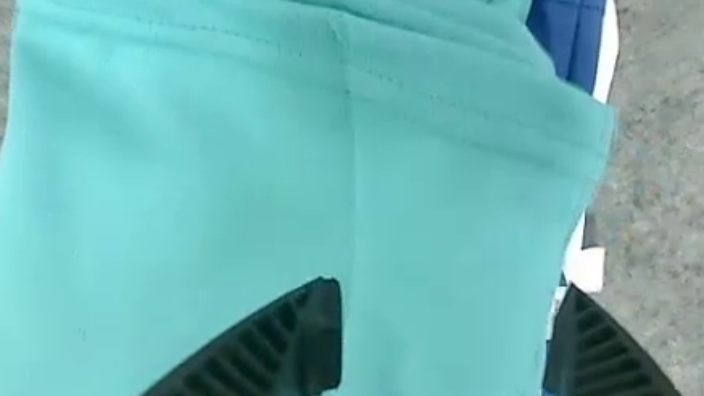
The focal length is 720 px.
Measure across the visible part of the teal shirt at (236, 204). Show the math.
True size: about 16.8 cm
Edges: (0, 159), (601, 275)
Size in the image = sqrt((601 - 0)^2 + (275 - 159)^2) = 612 px
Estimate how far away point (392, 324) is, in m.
0.17
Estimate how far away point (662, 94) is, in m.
0.23
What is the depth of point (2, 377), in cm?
17.5
